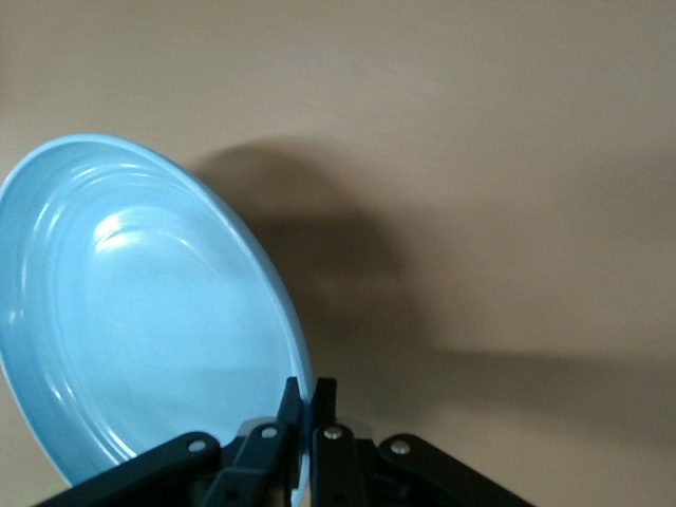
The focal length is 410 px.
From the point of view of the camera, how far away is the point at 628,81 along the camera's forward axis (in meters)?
0.126

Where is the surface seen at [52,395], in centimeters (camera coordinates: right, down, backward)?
(-13.5, 6.6, -19.0)

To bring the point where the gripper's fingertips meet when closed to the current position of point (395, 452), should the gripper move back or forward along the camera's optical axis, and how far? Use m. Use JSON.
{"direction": "back", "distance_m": 0.056}

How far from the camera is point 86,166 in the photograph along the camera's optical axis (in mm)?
150

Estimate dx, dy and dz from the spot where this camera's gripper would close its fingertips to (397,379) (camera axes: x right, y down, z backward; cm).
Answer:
(3.7, -0.2, -2.7)

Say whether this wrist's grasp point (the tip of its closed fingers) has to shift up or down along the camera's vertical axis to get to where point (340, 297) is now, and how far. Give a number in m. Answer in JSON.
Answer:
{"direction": "up", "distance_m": 0.040}

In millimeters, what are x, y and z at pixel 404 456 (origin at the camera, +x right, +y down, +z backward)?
(16, 52, -105)

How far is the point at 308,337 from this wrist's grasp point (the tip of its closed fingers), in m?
0.048

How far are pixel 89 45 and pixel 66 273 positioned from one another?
0.140 m

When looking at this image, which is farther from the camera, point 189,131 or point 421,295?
point 189,131

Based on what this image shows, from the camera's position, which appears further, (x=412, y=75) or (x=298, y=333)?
(x=412, y=75)

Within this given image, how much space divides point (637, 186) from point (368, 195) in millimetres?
95

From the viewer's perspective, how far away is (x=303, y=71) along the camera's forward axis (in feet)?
0.573

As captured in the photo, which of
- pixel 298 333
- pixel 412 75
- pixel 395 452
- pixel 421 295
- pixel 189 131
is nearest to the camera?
pixel 395 452

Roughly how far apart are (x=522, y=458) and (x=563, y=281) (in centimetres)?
8.1

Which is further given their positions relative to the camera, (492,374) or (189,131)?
(189,131)

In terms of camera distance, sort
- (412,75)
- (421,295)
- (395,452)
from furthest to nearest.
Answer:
(421,295) > (412,75) > (395,452)

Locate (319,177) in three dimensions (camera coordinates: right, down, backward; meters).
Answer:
(-0.009, -0.035, -0.184)

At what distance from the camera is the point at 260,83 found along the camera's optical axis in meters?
0.185

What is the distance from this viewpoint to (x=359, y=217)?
0.180m

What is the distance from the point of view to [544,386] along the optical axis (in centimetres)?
16.2

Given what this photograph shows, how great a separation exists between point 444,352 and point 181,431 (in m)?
0.120

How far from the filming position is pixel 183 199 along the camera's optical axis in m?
0.145

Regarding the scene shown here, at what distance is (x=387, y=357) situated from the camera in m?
0.190

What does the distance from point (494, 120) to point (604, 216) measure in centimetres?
5.0

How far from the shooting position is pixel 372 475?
0.107 meters

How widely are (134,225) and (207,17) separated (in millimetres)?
106
